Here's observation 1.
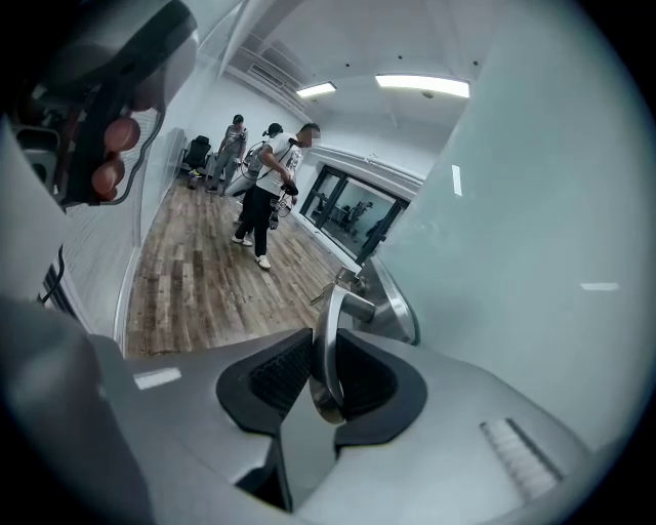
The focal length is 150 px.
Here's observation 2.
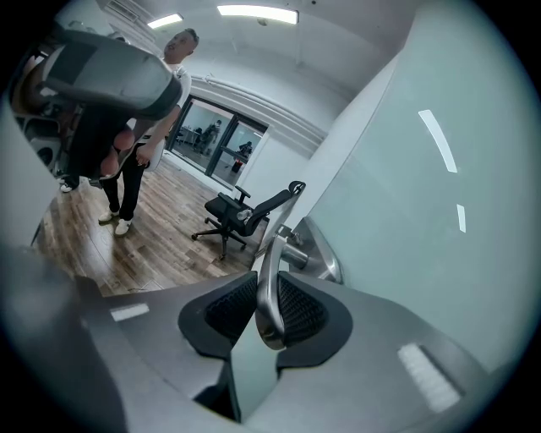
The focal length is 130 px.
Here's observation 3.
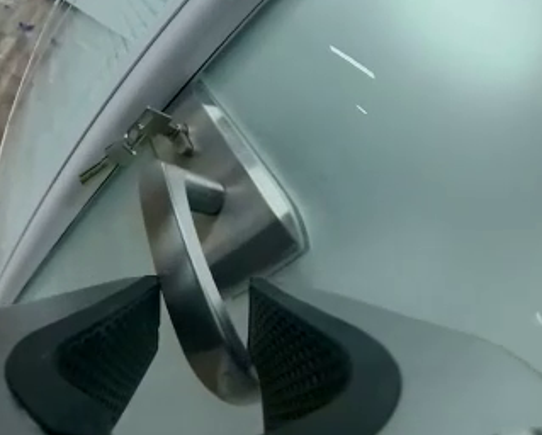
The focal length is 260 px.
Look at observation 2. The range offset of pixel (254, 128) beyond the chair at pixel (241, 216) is 1.0 meters.
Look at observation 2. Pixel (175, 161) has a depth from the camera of 2.4 meters.
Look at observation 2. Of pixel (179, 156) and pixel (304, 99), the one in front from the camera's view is pixel (304, 99).
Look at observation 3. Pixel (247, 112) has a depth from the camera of 0.2 meters.
